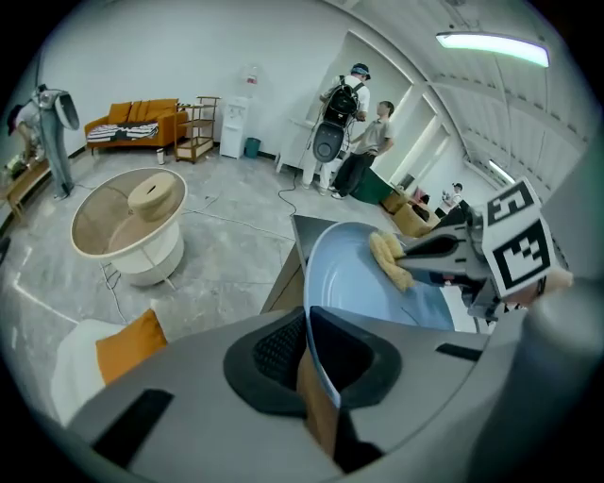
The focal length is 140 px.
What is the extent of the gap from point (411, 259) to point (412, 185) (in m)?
4.355

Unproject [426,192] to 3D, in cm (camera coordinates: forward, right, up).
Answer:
(331.9, 359.3, 135.3)

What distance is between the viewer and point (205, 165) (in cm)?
136.2

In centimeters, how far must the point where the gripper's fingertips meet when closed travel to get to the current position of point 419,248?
17.7

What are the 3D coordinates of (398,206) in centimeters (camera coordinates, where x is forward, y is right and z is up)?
(259.6, 196.5, 67.9)

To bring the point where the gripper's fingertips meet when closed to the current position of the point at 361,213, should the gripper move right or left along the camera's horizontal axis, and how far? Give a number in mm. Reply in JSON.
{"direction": "right", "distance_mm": 899}

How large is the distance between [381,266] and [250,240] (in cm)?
96.1

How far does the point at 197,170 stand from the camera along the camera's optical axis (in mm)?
1258

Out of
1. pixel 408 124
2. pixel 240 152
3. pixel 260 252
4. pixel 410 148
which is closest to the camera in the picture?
pixel 260 252

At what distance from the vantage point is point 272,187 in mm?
1592

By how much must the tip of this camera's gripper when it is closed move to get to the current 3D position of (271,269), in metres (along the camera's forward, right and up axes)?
(0.809, -0.224, -0.150)

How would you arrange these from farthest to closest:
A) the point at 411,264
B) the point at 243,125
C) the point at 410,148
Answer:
1. the point at 410,148
2. the point at 243,125
3. the point at 411,264

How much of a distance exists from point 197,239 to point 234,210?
406mm

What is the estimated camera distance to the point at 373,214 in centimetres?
230.4

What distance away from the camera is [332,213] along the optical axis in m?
1.744

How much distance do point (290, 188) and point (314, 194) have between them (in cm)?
35.4

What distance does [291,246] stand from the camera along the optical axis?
3.688 feet

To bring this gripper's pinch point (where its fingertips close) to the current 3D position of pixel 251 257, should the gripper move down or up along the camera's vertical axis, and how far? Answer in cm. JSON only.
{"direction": "down", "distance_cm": 7.0}

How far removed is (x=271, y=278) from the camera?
2.873 feet

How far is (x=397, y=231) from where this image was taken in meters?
2.359

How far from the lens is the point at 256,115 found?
1572 mm

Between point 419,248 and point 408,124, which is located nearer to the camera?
point 419,248

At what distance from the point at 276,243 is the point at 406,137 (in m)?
3.337

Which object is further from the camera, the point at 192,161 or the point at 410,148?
the point at 410,148

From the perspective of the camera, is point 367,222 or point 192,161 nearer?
point 192,161

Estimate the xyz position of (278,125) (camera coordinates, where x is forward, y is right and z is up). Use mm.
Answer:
(1761, -370, 1671)

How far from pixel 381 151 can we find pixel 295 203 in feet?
4.110
